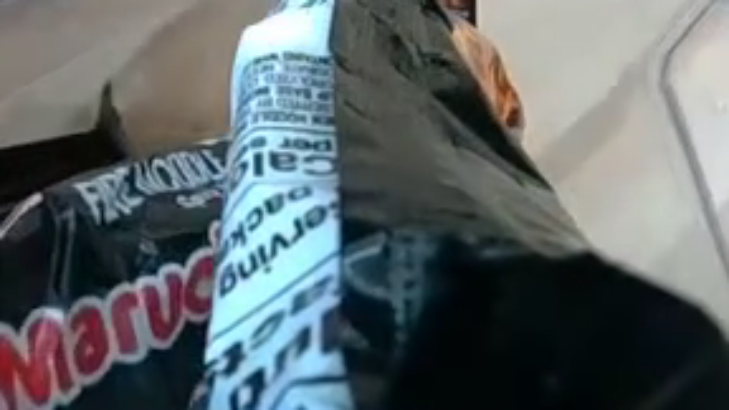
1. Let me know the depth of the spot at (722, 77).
9 inches
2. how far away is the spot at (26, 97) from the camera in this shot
8 inches
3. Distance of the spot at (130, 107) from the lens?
8 inches
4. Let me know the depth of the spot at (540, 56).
9 inches
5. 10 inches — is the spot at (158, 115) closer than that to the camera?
yes
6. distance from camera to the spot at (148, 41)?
8 inches
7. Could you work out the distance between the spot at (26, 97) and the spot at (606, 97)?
6 inches
